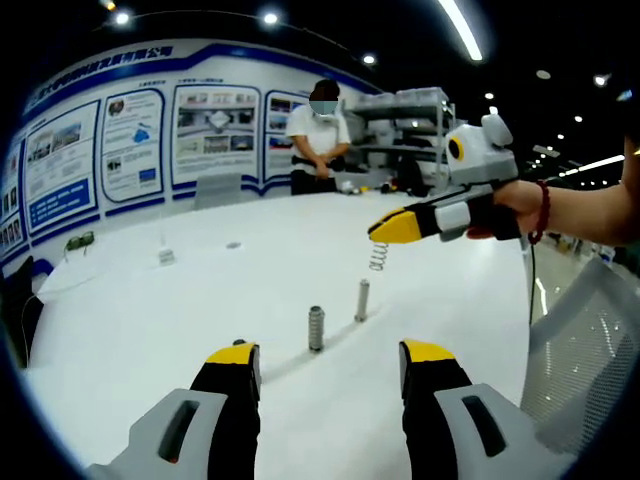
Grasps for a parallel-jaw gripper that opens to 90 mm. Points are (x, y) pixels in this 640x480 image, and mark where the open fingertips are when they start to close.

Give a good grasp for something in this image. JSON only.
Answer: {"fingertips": [[299, 331], [333, 331]]}

